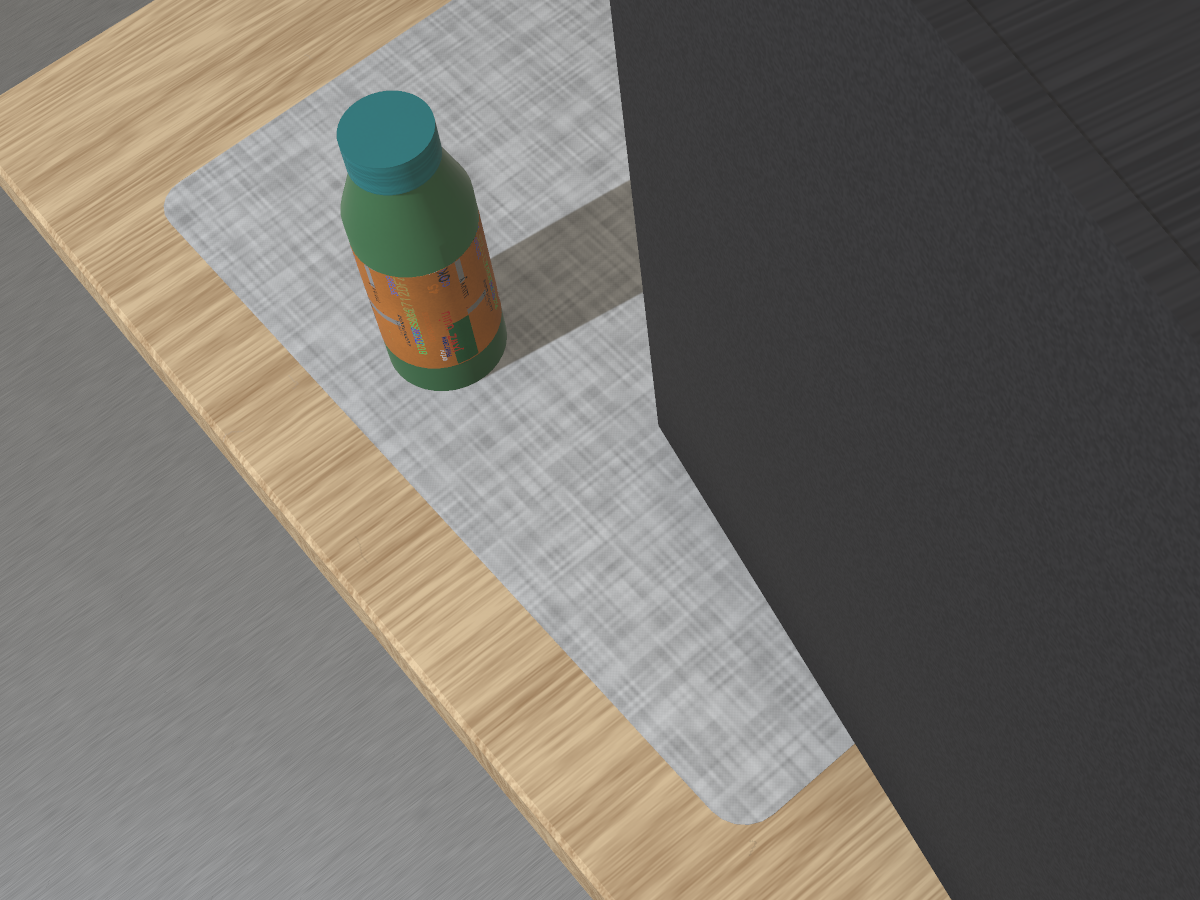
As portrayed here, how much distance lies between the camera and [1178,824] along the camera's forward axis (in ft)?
1.077

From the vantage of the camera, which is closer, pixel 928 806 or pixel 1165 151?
pixel 1165 151

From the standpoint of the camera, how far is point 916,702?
460mm

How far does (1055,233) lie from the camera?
268 mm

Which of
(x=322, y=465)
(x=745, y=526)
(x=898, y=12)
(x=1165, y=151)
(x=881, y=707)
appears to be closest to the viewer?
(x=1165, y=151)

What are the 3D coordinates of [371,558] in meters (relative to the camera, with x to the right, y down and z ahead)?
(-0.076, 0.036, 0.594)

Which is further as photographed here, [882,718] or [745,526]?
[745,526]

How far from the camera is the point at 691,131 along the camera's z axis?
41.9 centimetres

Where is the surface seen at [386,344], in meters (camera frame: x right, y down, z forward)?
(-0.074, -0.036, 0.616)

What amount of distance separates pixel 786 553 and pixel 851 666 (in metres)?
0.038

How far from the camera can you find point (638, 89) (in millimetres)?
445

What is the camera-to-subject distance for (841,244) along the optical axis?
14.08 inches

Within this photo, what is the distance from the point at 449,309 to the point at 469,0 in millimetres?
188

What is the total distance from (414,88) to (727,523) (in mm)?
233

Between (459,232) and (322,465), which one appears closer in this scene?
(459,232)

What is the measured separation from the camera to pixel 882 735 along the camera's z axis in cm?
51.0

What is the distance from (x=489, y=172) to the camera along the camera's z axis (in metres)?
0.671

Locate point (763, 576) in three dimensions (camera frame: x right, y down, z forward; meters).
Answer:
(0.052, 0.040, 0.562)

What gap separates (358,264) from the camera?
57.6 centimetres

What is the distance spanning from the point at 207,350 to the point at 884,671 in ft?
0.950

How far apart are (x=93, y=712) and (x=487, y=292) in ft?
3.616

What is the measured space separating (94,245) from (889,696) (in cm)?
35.8

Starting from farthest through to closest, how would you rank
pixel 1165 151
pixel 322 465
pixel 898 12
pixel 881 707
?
pixel 322 465, pixel 881 707, pixel 898 12, pixel 1165 151
